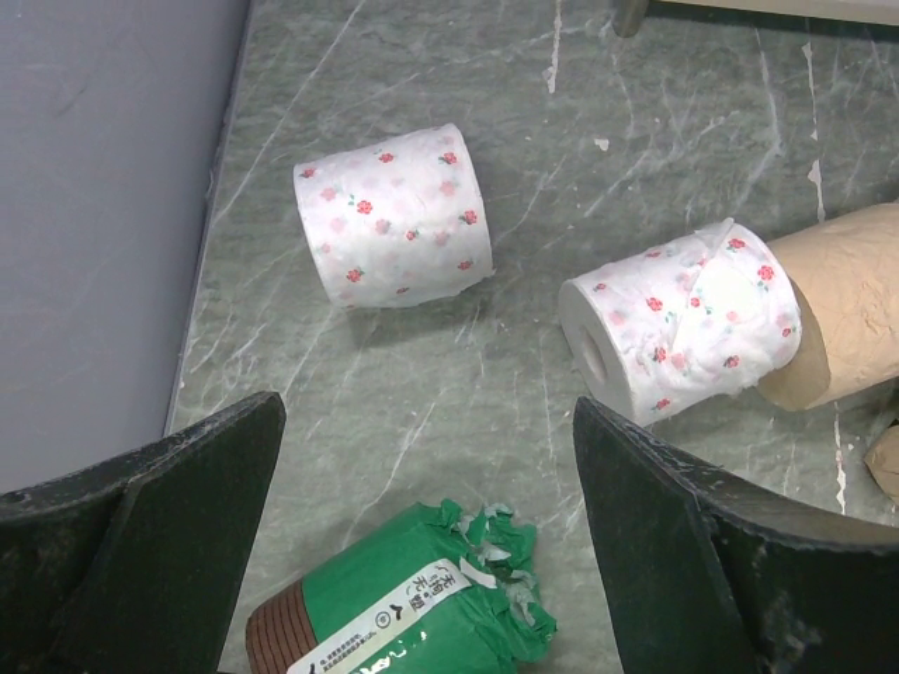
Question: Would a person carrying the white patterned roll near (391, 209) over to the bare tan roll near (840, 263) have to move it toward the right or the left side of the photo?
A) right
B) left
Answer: A

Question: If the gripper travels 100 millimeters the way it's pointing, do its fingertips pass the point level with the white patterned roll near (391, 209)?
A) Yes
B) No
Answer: B

